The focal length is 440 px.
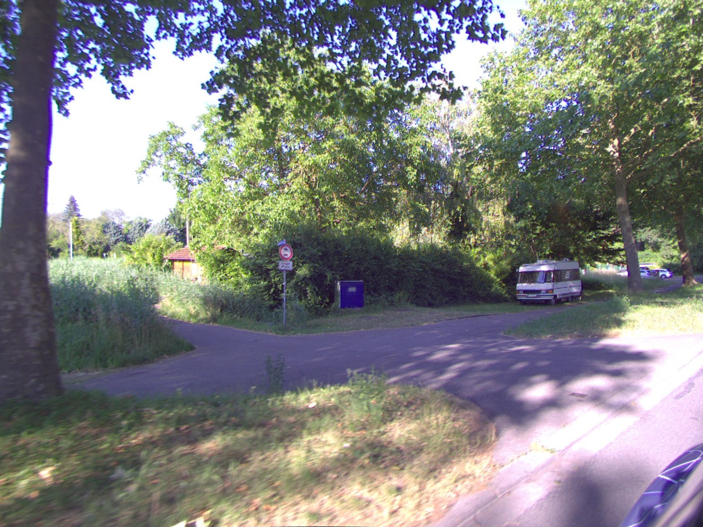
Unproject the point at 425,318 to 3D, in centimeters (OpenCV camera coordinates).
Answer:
(289, 207, 1743)

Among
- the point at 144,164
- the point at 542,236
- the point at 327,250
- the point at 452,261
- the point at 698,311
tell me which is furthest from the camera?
the point at 542,236

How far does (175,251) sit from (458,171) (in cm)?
1820

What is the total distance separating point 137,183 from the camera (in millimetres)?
22561

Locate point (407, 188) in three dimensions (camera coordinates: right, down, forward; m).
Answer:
(3.16, -4.12, 25.15)

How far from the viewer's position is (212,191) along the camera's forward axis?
757 inches

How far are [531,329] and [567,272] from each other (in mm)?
16273

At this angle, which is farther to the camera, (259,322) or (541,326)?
(259,322)

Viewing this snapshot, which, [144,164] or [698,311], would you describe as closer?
[698,311]

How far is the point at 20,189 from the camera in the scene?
418 cm

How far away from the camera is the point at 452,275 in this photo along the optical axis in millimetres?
26323

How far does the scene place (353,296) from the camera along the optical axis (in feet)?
62.3

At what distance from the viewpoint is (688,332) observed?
9664mm

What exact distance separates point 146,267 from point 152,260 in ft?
1.82

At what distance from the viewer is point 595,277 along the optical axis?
42940 millimetres

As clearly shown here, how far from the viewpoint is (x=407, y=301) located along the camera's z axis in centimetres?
2248

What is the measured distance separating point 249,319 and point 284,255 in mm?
3374

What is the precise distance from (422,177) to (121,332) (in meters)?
20.5

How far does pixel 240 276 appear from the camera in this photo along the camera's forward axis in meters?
21.5

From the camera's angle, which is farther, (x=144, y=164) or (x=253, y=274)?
(x=144, y=164)

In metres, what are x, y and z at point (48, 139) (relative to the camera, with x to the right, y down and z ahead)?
(-3.24, -1.28, 4.44)

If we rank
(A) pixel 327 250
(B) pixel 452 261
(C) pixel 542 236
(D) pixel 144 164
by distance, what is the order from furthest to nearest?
1. (C) pixel 542 236
2. (B) pixel 452 261
3. (D) pixel 144 164
4. (A) pixel 327 250

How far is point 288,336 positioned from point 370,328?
297 centimetres
